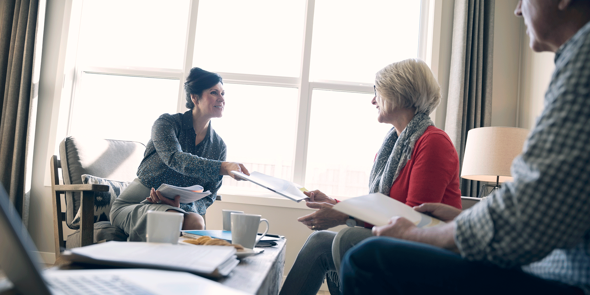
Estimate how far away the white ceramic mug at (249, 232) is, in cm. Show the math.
Edges: (230, 227), (269, 227)
Physical size ≈ 10.8 cm
Apparent size = 269 − 230 = 39 px
Focal length ≈ 360 px
Depth = focal length × physical size ÷ apparent size = 360 × 10.8 ÷ 39 = 99.7 cm
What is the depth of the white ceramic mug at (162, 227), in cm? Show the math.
Edges: (146, 226), (182, 226)
Physical size ≈ 8.5 cm
Apparent size = 182 − 146 = 36 px
Depth = focal length × physical size ÷ apparent size = 360 × 8.5 ÷ 36 = 85.0 cm
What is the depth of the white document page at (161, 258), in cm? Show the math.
Edges: (63, 252), (238, 262)
Physical size ≈ 34.2 cm
Apparent size = √((238 − 63)² + (262 − 252)²) = 175 px
Depth = focal length × physical size ÷ apparent size = 360 × 34.2 ÷ 175 = 70.4 cm
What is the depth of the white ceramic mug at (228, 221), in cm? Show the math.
Edges: (222, 212), (243, 212)
Physical size ≈ 8.3 cm
Apparent size = 243 − 222 = 21 px
Depth = focal length × physical size ÷ apparent size = 360 × 8.3 ÷ 21 = 142.3 cm
